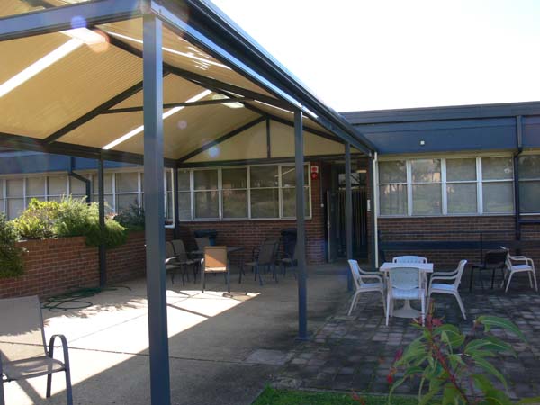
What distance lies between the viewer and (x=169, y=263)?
35.7 feet

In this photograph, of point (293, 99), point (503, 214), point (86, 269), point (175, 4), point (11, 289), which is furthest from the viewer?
point (503, 214)

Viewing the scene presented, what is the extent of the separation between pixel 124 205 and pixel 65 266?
5699 millimetres

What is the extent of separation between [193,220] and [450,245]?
679 centimetres

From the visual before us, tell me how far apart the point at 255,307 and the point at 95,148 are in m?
4.88

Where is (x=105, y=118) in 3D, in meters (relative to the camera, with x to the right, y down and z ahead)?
(-3.01, -1.54, 9.49)

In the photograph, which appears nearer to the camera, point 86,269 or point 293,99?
point 293,99

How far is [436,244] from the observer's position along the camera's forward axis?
12.1m

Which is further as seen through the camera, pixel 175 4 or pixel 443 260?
pixel 443 260

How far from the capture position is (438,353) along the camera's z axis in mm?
1519

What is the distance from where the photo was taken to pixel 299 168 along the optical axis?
21.3 feet

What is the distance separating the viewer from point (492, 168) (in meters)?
12.4

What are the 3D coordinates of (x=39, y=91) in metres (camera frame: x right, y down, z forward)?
(-3.42, -1.65, 7.67)

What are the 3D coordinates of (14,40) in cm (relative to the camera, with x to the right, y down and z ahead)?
(-293, -185, 594)

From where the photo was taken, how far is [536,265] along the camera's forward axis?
1194 cm

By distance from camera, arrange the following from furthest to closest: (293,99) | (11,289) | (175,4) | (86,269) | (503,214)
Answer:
(503,214)
(86,269)
(11,289)
(293,99)
(175,4)

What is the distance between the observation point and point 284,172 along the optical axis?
13.7m

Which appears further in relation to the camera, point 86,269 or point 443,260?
point 443,260

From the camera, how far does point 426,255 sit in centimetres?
1263

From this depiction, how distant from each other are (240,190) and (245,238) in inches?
52.3

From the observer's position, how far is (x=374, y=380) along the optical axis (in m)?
4.63

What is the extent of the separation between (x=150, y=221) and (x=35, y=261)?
6554 millimetres

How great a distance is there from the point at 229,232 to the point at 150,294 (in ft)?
35.0
